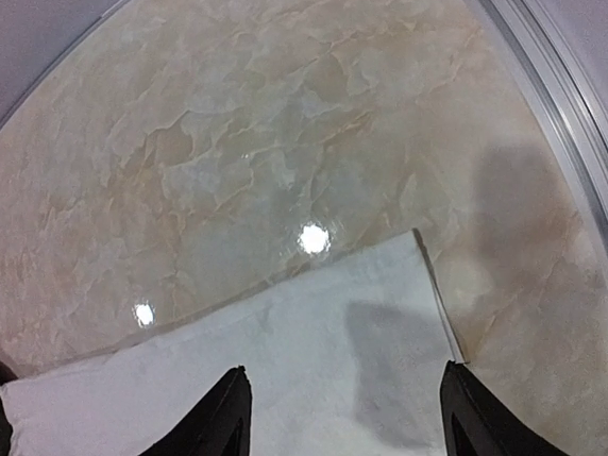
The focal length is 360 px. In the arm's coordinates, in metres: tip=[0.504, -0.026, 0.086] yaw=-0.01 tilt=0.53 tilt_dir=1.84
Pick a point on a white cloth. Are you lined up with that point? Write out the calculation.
White cloth: at (343, 350)
Going straight down, the gripper lands at: (371, 319)
Offset right in the picture ≈ -0.014 m
Offset up in the picture ≈ -0.017 m
Picture right, in the arm's axes = (cos(yaw), sin(yaw)) = (cos(-0.01), sin(-0.01)) = (1.000, -0.010)
Picture up, in the arm's axes = (-sin(yaw), cos(yaw)) = (0.010, 1.000)
Move = offset right × picture right + offset up × picture up = -0.014 × (1.000, -0.010) + (-0.017) × (0.010, 1.000) = (-0.014, -0.017) m
Goal = tip + move = (0.504, -0.026) + (-0.014, -0.017) = (0.490, -0.043) m
Length of the move = √((-0.014)² + (-0.017)²) = 0.022 m
Lined up (within 0.02 m)? 0.022 ≥ 0.02, so no
